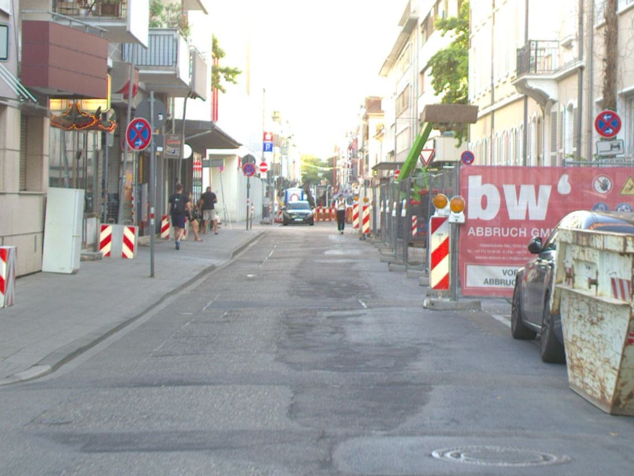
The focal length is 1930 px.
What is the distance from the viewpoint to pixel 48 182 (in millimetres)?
34010

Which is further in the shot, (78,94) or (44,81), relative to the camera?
(78,94)

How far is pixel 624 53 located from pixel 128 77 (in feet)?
38.2

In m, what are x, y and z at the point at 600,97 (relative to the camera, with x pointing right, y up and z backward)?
(7.15, 3.53, -48.48)

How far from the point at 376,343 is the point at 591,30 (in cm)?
3337

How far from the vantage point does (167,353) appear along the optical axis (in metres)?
18.8

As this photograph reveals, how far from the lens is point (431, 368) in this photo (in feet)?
54.8

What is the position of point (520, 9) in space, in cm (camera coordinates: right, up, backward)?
(737, 824, -6981)

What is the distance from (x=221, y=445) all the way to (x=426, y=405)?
2603 mm

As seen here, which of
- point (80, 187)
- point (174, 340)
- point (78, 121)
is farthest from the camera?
point (78, 121)

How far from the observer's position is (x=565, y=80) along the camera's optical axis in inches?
2092

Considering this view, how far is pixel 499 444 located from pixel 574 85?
140 feet

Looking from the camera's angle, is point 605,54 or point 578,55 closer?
point 605,54

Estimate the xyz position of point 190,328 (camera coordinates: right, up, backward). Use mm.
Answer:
(-1458, -1038, -22201)

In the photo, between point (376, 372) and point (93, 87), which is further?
point (93, 87)

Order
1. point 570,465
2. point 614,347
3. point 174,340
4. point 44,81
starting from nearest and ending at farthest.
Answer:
point 570,465 < point 614,347 < point 174,340 < point 44,81

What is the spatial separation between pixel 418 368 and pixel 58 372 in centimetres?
312

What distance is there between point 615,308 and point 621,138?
2839 cm

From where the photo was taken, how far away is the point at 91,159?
39.7 metres

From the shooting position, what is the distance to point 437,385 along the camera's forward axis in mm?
15188

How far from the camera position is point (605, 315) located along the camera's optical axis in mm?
14103

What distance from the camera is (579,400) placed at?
14349 millimetres

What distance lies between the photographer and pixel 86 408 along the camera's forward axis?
13.4 meters
